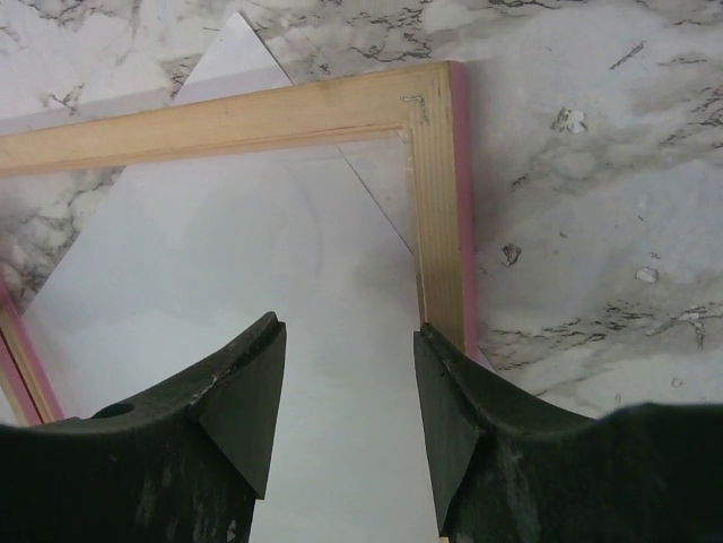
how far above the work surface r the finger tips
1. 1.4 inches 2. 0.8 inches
1.
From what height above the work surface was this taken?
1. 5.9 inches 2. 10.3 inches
1.
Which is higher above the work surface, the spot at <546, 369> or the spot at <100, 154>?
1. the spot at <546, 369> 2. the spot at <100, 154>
2.
